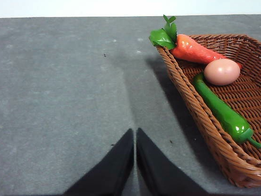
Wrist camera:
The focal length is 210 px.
The breadth of the egg at 222,71 is about 0.06 m.
The distance between the lens and the basket at 203,125 is 0.22 m.
